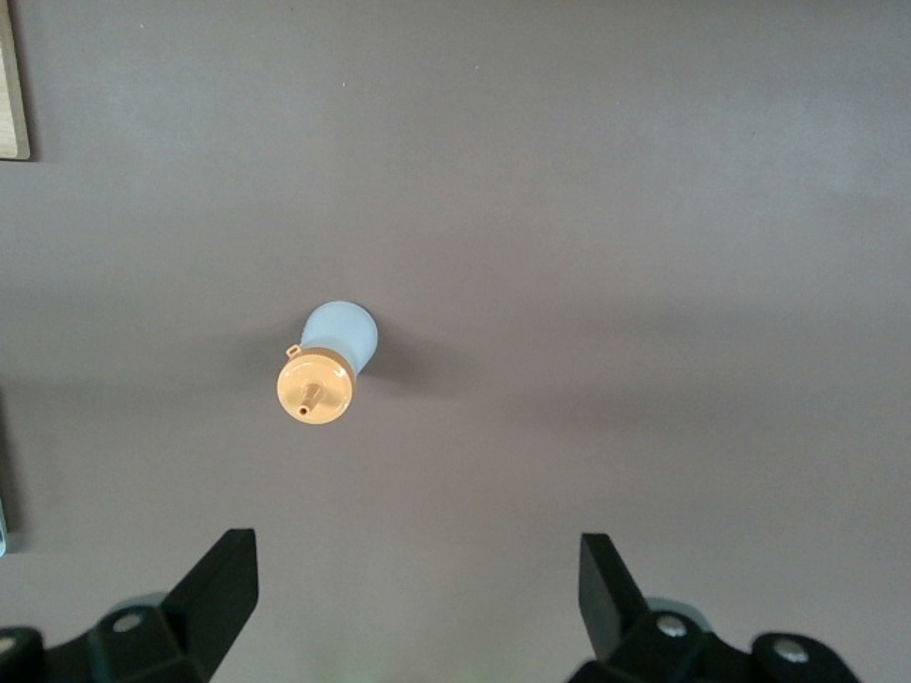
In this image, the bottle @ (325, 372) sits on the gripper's left.
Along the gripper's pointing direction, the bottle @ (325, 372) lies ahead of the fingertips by 0.227 meters.
